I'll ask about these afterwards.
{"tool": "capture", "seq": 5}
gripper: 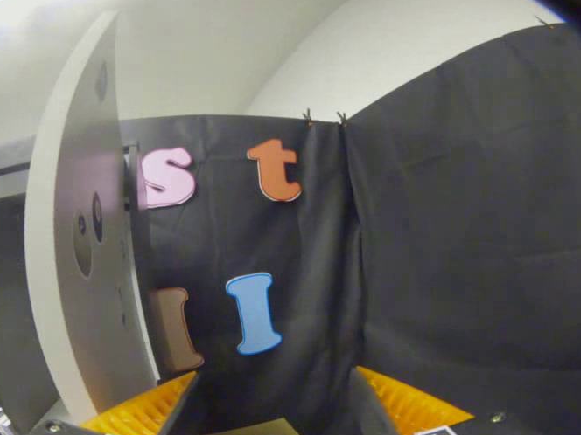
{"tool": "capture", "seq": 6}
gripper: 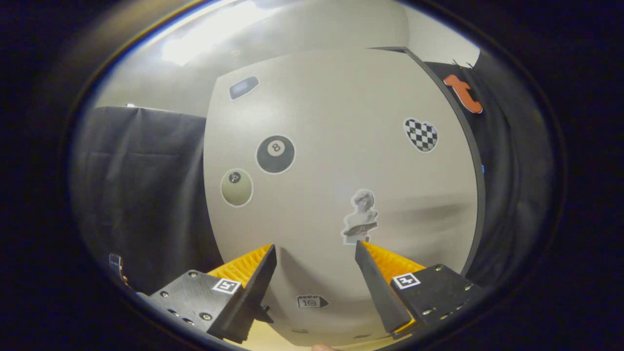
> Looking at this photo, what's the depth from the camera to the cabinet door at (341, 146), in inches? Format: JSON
{"answer_in": 5.9}
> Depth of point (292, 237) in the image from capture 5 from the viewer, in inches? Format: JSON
{"answer_in": 39.4}
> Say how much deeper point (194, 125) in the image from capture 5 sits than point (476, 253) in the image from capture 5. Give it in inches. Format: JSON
{"answer_in": 12.2}
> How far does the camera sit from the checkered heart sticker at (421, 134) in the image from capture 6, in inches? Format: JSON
{"answer_in": 5.6}
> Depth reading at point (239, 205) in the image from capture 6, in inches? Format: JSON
{"answer_in": 6.3}
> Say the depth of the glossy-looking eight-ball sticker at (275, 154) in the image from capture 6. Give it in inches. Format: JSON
{"answer_in": 6.2}
